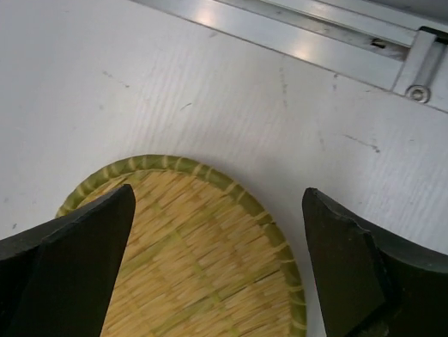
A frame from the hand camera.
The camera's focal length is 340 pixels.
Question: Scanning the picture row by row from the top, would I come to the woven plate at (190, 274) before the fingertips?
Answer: no

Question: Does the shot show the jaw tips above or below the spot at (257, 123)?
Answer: below

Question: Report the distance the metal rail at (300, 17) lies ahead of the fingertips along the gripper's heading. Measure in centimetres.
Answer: roughly 12.0 centimetres

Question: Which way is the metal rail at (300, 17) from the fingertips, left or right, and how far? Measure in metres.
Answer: 0.049 metres to the right

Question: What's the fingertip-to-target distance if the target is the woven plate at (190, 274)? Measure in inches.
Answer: roughly 3.3 inches

